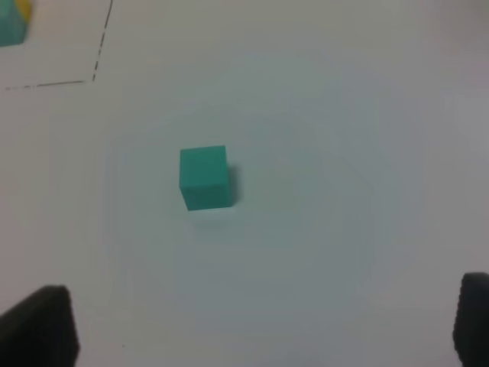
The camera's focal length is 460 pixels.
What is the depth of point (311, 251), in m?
0.384
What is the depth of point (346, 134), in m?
0.453
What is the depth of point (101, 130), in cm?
48.1
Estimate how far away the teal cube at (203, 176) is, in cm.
40.8
